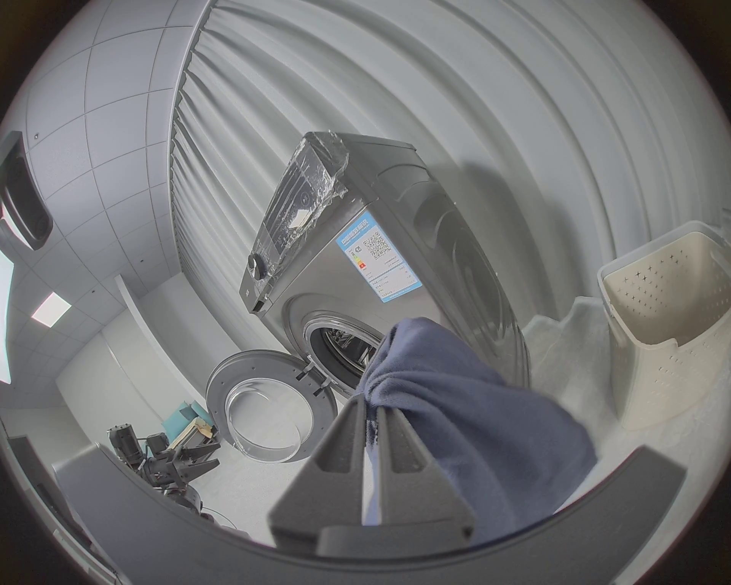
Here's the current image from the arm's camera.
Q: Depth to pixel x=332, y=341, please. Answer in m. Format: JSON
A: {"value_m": 0.628}
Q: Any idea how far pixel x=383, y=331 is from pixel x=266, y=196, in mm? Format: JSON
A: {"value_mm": 1070}
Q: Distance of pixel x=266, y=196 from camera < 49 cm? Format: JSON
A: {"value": false}
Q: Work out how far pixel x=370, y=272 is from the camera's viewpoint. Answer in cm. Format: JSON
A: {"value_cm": 26.3}
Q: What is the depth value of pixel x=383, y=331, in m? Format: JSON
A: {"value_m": 0.331}
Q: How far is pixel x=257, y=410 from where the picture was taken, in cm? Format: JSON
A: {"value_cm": 54.0}
